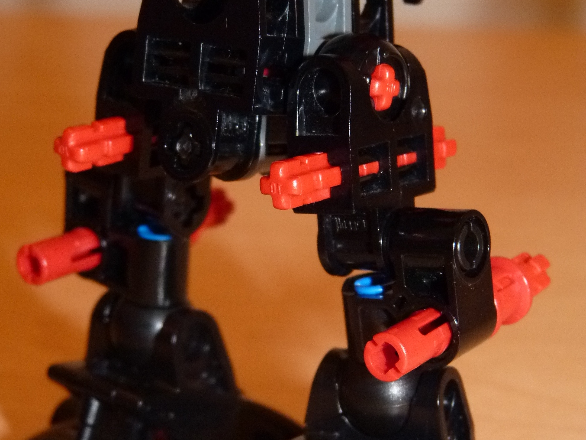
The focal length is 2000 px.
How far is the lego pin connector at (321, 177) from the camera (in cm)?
20.7
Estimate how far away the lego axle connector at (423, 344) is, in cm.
20.8
